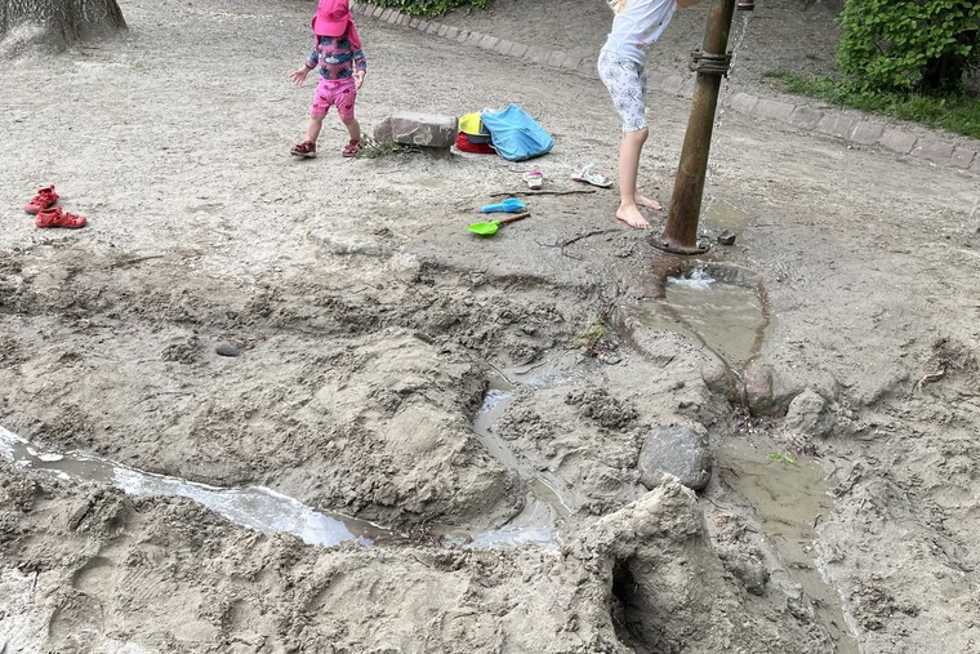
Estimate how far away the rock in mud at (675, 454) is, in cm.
302.0
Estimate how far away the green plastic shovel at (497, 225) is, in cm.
466.4
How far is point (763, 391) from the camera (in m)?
3.463
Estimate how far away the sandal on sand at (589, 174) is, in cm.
562.5
